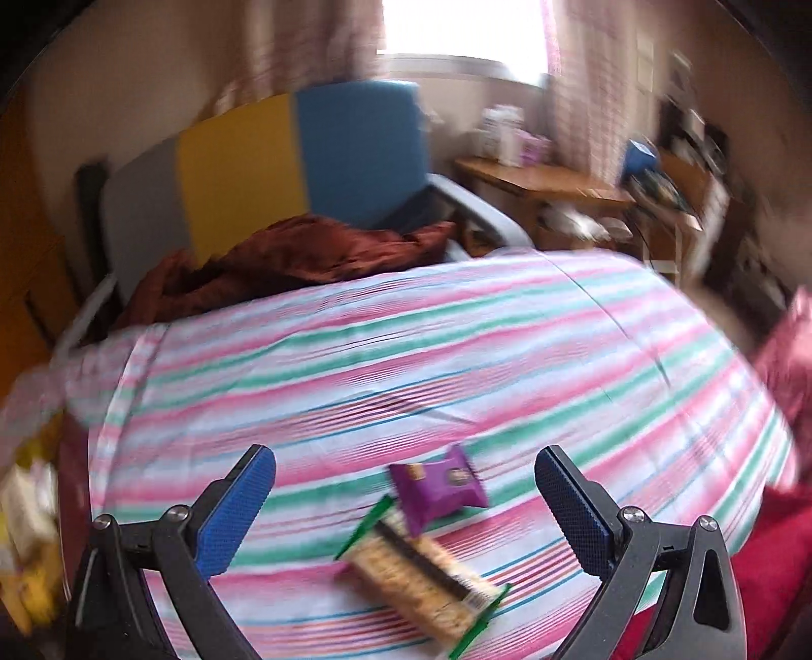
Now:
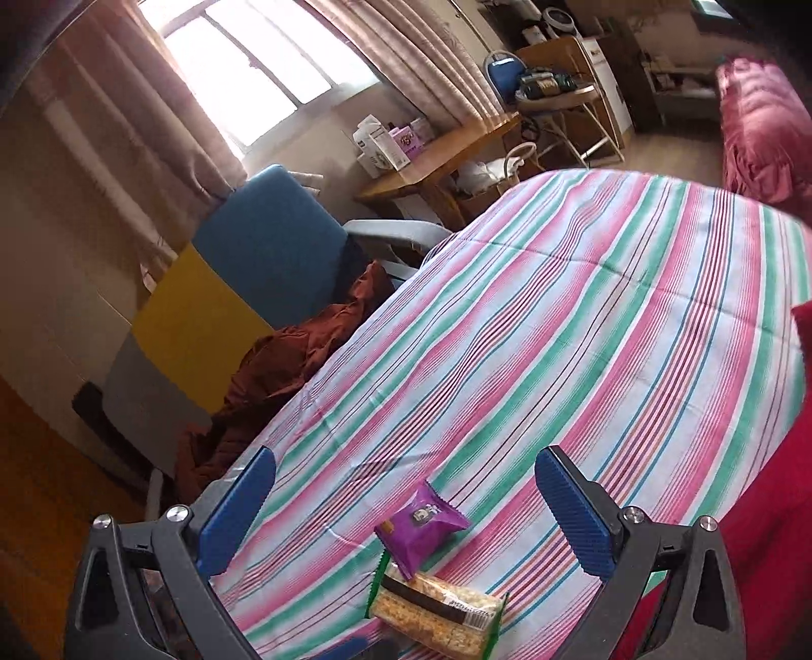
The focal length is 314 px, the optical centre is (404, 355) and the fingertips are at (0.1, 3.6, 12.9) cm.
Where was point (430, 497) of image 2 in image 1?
[463, 463]
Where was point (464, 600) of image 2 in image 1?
[467, 578]
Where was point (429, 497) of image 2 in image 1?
[462, 462]
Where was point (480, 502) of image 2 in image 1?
[500, 488]
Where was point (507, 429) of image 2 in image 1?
[545, 437]
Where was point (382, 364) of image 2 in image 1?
[438, 314]
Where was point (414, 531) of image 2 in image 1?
[443, 490]
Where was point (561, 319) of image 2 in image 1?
[612, 379]
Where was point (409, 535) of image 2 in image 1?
[438, 492]
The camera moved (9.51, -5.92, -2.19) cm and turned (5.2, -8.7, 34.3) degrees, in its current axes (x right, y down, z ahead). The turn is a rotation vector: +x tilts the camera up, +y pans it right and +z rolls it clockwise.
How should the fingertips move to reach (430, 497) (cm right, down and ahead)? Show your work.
In image 1: (463, 463)
Lens distortion: small
Without the rotation = (463, 463) rotated by (-5.2, 8.7, -34.3) degrees = (579, 429)
Shift in x = 579 - 430 = 149 px
Pixels from centre = 579 - 404 = 175 px
Depth = (focal length * move right - pixels from centre * move ahead) / shift = (314 * 9.51 - 175 * (-2.19)) / 149 = (2986.14 - (-383.25)) / 149 = 3369.39 / 149 = 22.6 cm
Right of the camera: about 2.0 cm
Down from the camera: about 11.1 cm
Offset = (right, down, depth) - fingertips = (2.0, 11.1, 22.6) - (0.1, 3.6, 12.9) = (1.9, 7.5, 9.7) cm
Between the fingers? no
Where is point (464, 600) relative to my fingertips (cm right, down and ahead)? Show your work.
In image 1: (467, 578)
Lens distortion: too large to triangulate
Depth by eye: about 15.0 cm
Right of the camera: about 3.8 cm
Down from the camera: about 15.5 cm
Offset = (right, down, depth) - fingertips = (3.8, 15.5, 15.0) - (0.1, 3.6, 12.9) = (3.7, 11.9, 2.1) cm
Between the fingers? no
